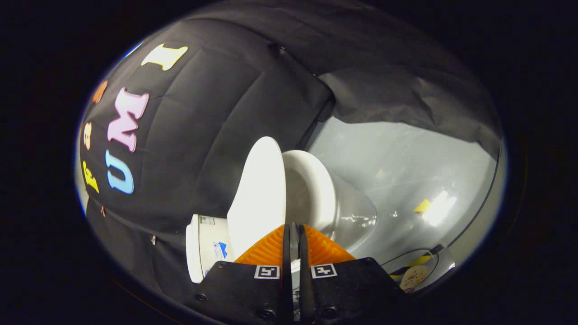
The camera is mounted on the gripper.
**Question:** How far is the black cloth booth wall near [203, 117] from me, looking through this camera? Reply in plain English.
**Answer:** 0.608 m or so.

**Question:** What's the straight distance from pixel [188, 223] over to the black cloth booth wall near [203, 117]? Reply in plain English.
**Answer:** Around 0.984 m, point to point.

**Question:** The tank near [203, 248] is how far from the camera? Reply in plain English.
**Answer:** Somewhere near 0.382 m.

